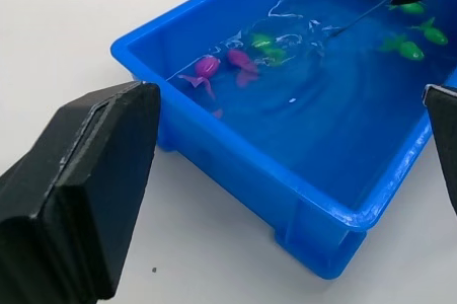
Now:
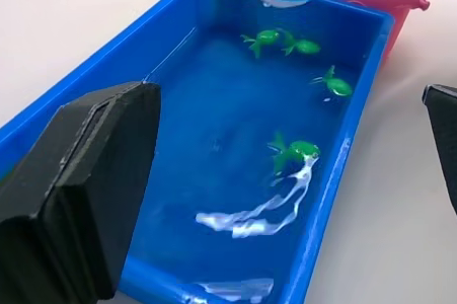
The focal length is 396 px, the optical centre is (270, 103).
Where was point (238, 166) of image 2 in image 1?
[332, 114]
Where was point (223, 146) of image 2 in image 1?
[321, 93]
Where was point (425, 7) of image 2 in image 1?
out of view
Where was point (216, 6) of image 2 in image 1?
out of view
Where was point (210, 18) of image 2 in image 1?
out of view
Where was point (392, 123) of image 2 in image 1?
out of view
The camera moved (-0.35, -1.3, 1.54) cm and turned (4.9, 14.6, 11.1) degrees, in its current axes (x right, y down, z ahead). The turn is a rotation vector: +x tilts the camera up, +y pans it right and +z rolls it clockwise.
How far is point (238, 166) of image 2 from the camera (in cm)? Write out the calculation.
Same point in image 1: (332, 114)
Lens distortion: small
Corrected for the turn = (332, 114) rotated by (-4.9, -14.6, -11.1) degrees = (235, 145)
Parallax in y = 145 − 166 = -21 px
Pixels from centre = 145 − 103 = 42 px
Depth = (focal length × move down − pixels from centre × move ahead) ÷ parallax = (396 × (-1.3) − 42 × 1.54) ÷ (-21) = (-514.8 − 64.68) ÷ (-21) = -579.48 ÷ (-21) = 27.6 cm
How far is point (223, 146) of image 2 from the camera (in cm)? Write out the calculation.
Same point in image 1: (321, 93)
Lens distortion: small
Corrected for the turn = (321, 93) rotated by (-4.9, -14.6, -11.1) degrees = (221, 127)
Parallax in y = 127 − 146 = -19 px
Pixels from centre = 127 − 103 = 24 px
Depth = (focal length × move down − pixels from centre × move ahead) ÷ parallax = (396 × (-1.3) − 24 × 1.54) ÷ (-19) = (-514.8 − 36.96) ÷ (-19) = -551.76 ÷ (-19) = 29.0 cm
